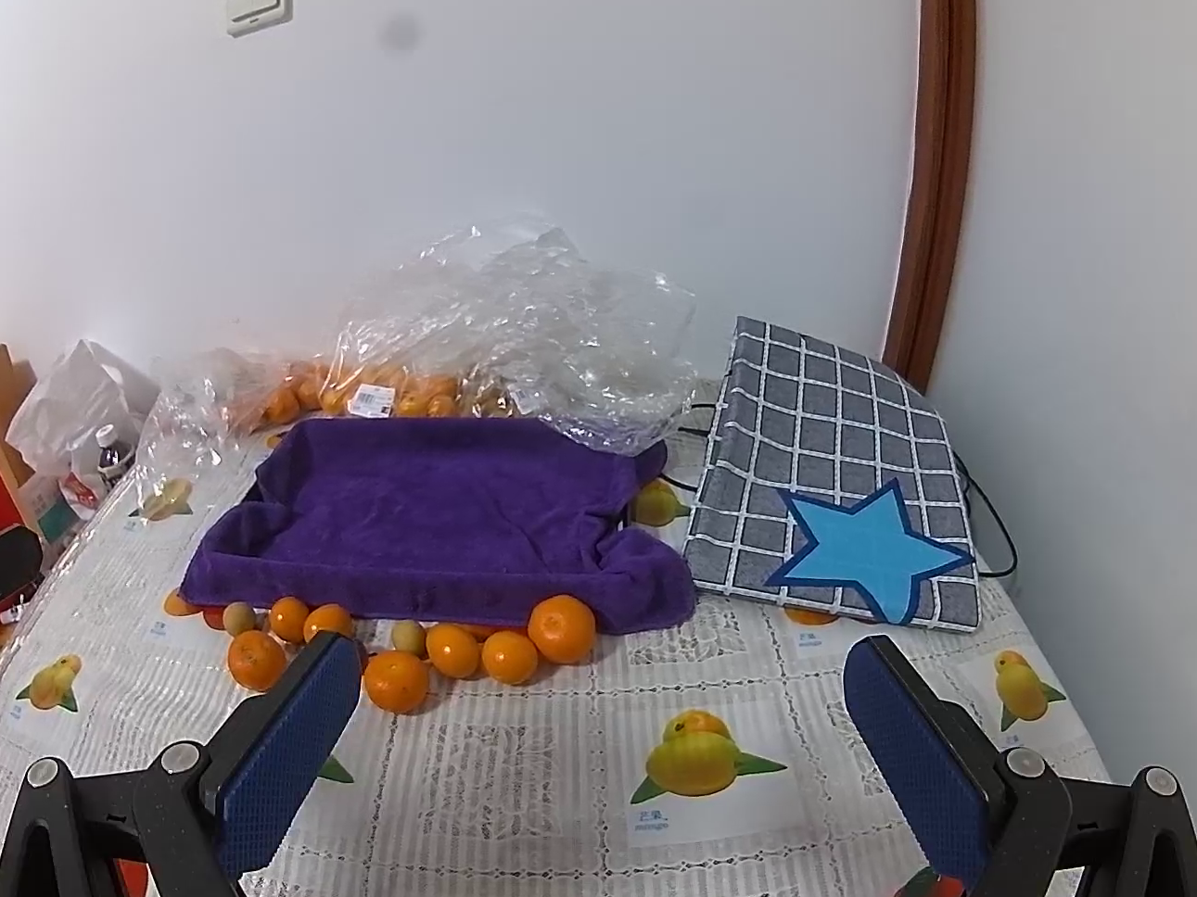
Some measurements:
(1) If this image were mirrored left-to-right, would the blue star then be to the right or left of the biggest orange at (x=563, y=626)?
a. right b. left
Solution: b.
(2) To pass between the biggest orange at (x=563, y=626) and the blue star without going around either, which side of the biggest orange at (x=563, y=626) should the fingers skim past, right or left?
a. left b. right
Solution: b.
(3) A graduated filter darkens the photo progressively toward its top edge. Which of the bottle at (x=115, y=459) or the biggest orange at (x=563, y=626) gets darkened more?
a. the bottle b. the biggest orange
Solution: a.
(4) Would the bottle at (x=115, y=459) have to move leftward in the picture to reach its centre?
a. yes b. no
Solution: b.
